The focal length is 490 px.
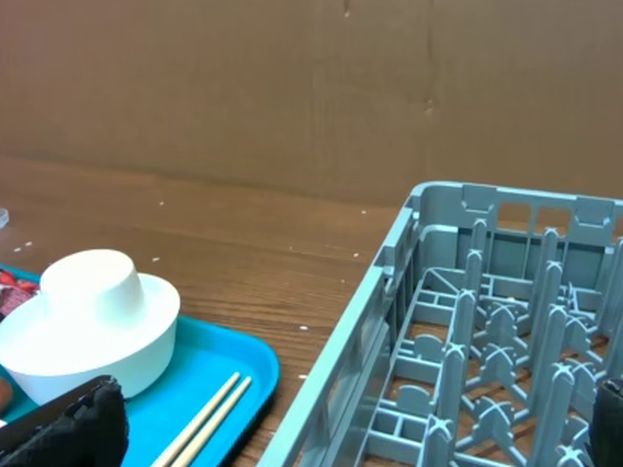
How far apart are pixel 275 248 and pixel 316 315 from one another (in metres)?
0.135

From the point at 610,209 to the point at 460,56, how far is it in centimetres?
25.1

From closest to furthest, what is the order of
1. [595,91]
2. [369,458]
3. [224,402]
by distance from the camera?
[369,458], [224,402], [595,91]

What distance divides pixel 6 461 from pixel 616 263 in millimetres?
397

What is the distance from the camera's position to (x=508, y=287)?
0.417 metres

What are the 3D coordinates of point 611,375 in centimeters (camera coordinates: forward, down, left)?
(33.4, 10.3, -21.6)

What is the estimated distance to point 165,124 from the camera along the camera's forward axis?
73.2 centimetres

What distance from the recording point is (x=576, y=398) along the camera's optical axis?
0.302 m

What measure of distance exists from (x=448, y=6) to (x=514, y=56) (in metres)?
0.090

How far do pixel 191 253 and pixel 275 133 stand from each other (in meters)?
0.211

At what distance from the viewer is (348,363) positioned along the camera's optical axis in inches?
10.25

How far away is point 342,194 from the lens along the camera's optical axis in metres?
0.662

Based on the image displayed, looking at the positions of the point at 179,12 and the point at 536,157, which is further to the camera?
the point at 179,12

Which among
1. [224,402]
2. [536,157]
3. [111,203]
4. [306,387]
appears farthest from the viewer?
[111,203]

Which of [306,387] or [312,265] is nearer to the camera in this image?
[306,387]

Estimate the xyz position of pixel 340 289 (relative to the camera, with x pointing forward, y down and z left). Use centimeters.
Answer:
(47.4, 5.4, -3.0)

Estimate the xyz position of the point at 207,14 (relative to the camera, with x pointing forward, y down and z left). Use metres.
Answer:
(0.632, -0.279, 0.130)

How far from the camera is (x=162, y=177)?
76.7cm

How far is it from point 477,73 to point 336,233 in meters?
0.242

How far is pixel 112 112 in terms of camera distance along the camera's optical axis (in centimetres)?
76.1

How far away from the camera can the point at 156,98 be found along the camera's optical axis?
718 millimetres

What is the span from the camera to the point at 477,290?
0.353 meters

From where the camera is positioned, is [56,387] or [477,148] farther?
[477,148]
